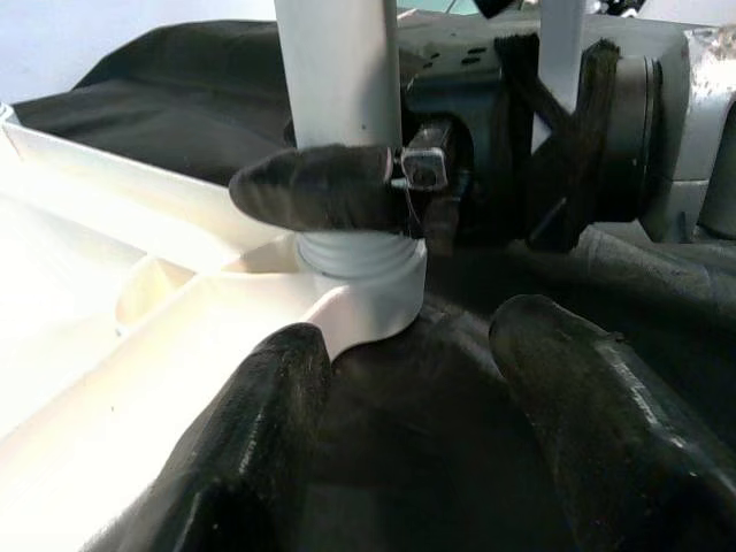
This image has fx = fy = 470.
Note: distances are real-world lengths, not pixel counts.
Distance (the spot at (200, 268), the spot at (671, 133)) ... 0.160 meters
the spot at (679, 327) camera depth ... 0.172 meters
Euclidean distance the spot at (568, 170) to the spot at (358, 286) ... 0.082 meters
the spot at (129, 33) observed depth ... 0.475 meters
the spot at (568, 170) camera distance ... 0.115 meters
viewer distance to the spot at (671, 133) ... 0.111 meters
